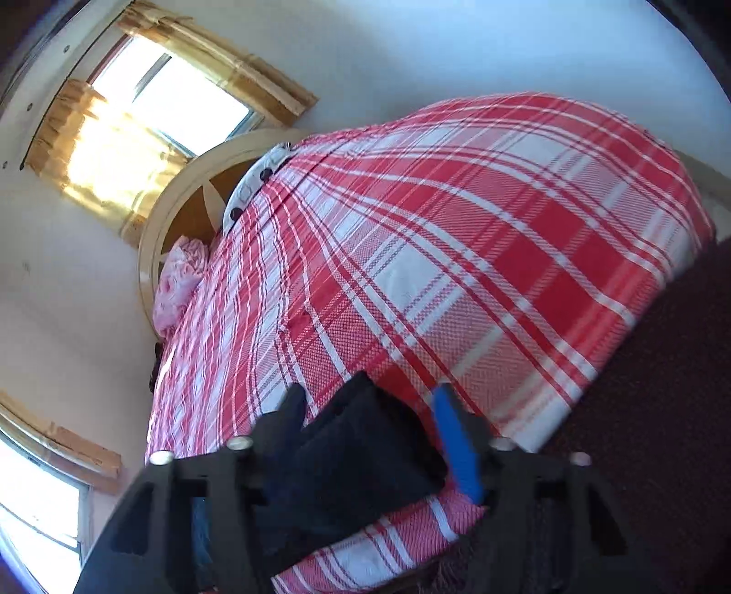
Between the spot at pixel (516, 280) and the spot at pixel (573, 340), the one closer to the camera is the spot at pixel (573, 340).
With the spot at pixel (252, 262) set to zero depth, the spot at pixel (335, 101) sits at 79.4 centimetres.
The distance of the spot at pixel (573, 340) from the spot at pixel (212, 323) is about 80.9 centimetres.
